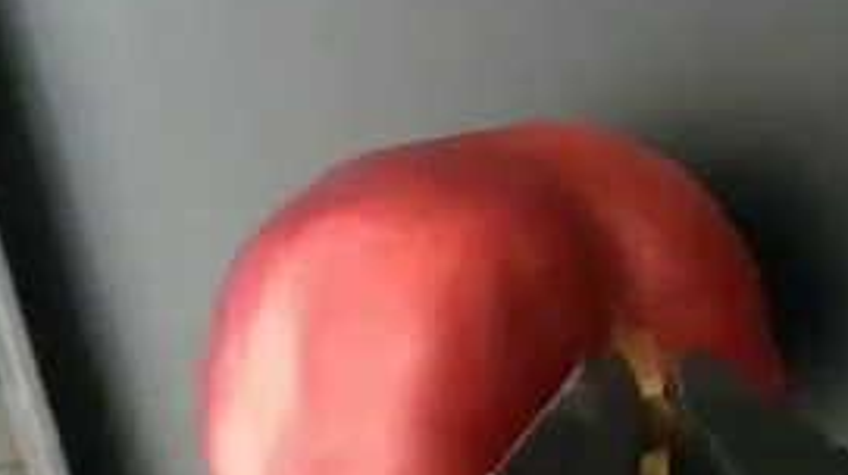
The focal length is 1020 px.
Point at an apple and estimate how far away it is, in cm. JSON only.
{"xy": [492, 254], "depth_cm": 11.3}
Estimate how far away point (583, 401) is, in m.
0.091
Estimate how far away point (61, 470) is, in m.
0.299
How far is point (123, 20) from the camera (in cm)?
24.6
